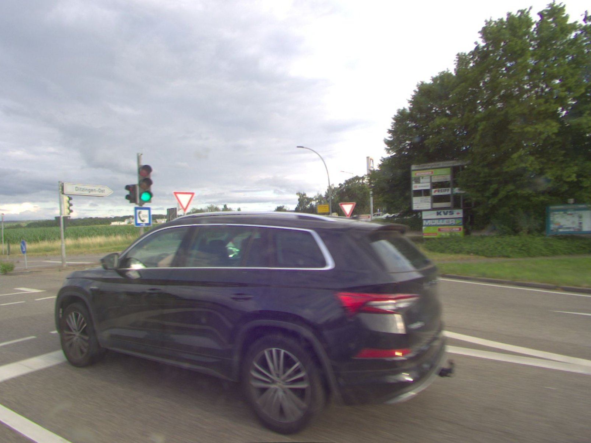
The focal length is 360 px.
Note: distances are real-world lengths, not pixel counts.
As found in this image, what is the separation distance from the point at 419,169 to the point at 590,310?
1918 cm

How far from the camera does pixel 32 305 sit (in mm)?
7791

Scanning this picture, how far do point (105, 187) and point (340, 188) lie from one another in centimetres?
3984

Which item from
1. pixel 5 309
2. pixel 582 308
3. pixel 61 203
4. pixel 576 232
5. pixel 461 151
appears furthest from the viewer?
pixel 461 151

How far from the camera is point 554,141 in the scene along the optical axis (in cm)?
1762

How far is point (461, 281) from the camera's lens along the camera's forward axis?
10.5m

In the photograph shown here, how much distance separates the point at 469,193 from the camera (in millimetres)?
21688

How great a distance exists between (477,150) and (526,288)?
1271 cm

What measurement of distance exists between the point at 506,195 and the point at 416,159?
6.75 m

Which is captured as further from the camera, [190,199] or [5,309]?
[190,199]

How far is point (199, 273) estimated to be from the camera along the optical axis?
2962 millimetres

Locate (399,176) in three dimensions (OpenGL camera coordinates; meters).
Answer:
(7.25, 3.02, -25.51)

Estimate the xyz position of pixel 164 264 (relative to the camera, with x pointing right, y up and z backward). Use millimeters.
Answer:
(-1269, -397, -3477)

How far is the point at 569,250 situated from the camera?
17.5 meters

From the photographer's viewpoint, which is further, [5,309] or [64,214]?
[64,214]

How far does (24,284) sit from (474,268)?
14684 millimetres

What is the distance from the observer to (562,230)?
18.9 m

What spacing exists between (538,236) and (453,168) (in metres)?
6.94

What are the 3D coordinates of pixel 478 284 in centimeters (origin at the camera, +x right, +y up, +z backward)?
(496, -166, -992)

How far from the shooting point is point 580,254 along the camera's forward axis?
17.6 metres

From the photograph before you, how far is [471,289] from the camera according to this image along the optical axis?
9069 millimetres

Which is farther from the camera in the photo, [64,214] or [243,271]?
[64,214]

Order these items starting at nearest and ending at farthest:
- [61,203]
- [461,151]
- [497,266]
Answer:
[497,266] → [61,203] → [461,151]
